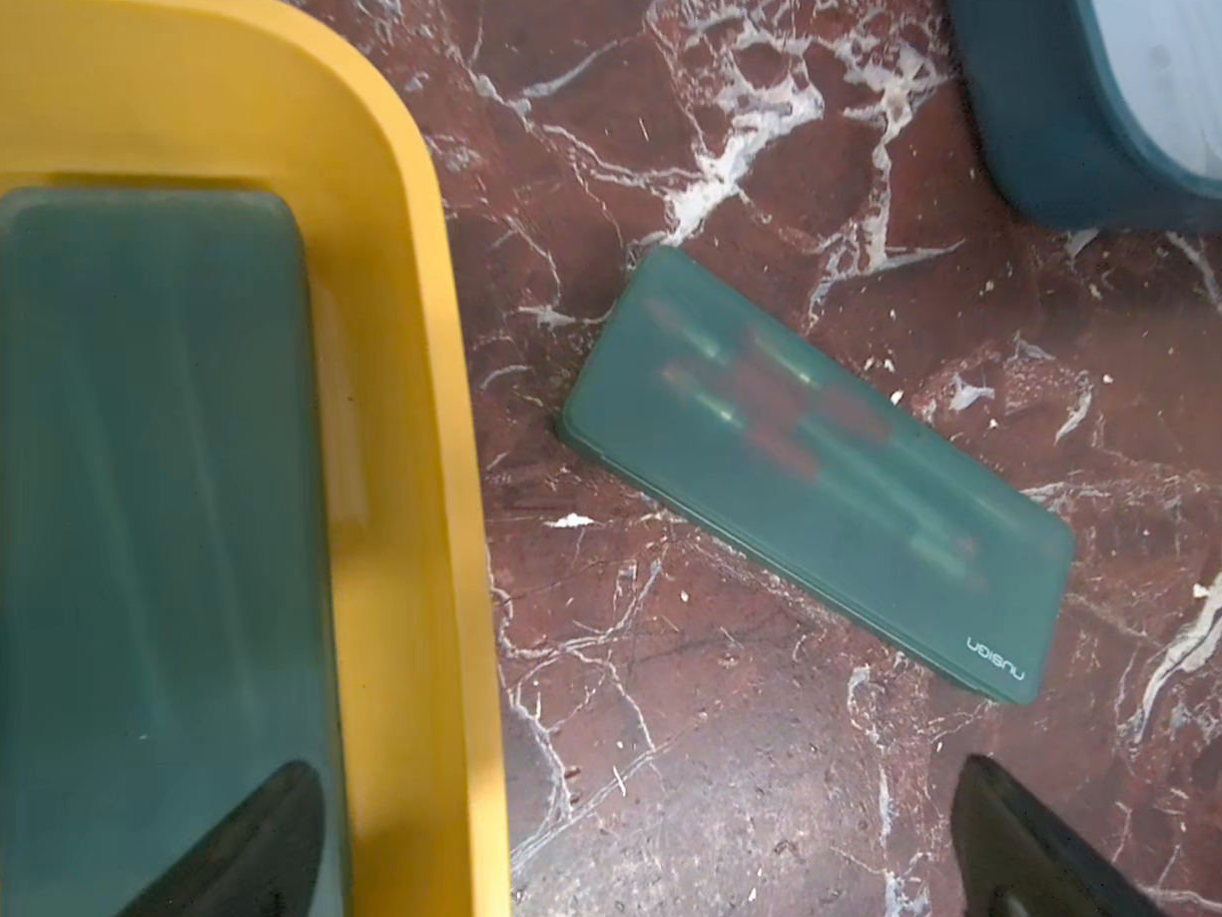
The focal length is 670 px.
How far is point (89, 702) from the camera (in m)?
0.153
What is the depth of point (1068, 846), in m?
0.075
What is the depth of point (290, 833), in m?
0.086
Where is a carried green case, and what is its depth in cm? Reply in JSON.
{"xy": [707, 406], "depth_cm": 22.7}
